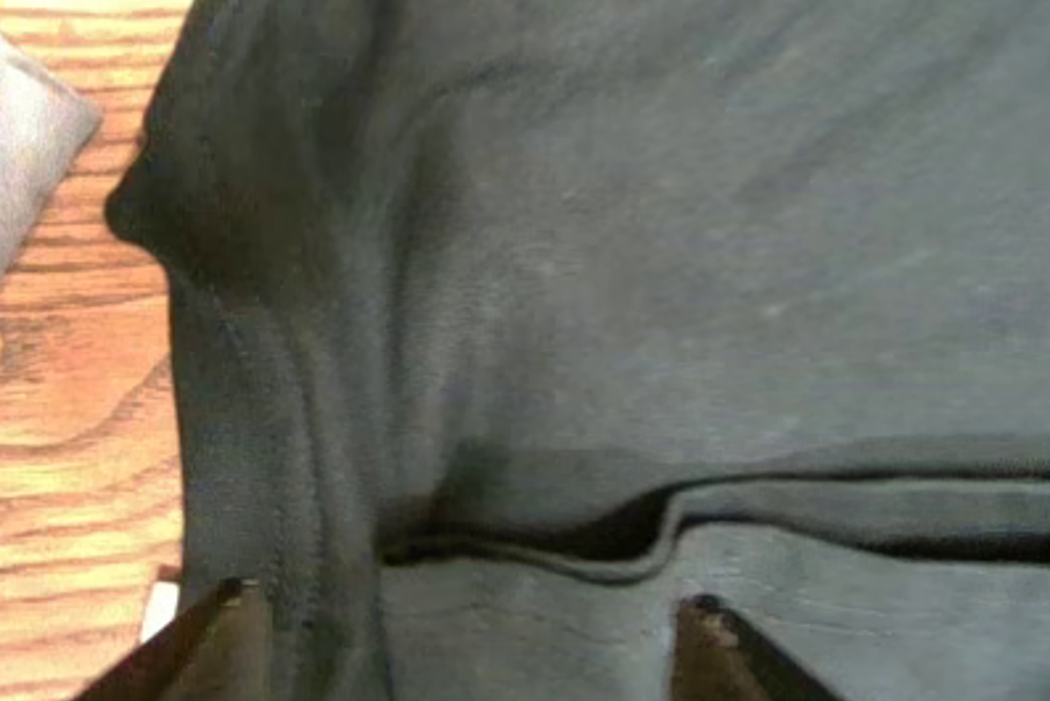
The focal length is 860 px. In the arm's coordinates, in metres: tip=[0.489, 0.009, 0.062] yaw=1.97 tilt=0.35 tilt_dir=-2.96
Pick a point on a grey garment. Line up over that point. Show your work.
Grey garment: at (744, 165)
Where the gripper would land: (440, 461)
Gap right in the image ≈ 0.057 m
Gap up in the image ≈ 0.055 m
Image right, in the arm's axes = (cos(yaw), sin(yaw)) = (cos(1.97), sin(1.97)) = (-0.389, 0.921)
Image up, in the arm's axes = (-sin(yaw), cos(yaw)) = (-0.921, -0.389)
Move = gap right × image right + gap up × image up = 0.057 × (-0.389, 0.921) + 0.055 × (-0.921, -0.389) = (-0.073, 0.031) m
Target = tip + move = (0.489, 0.009) + (-0.073, 0.031) = (0.416, 0.040) m
Length of the move = √((-0.073)² + 0.031²) = 0.079 m
Already lined up (within 0.02 m)? 0.079 ≥ 0.02, so no
